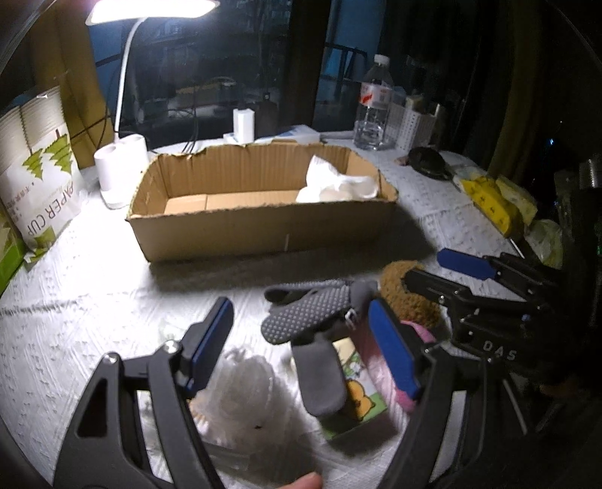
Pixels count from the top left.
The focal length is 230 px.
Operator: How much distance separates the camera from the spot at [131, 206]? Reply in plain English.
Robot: Its depth is about 164 mm.
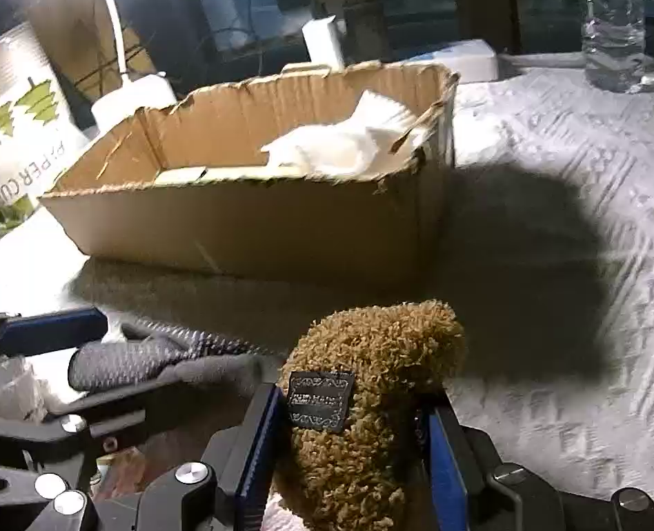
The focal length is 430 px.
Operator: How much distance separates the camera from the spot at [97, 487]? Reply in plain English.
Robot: Its depth is about 124 mm.
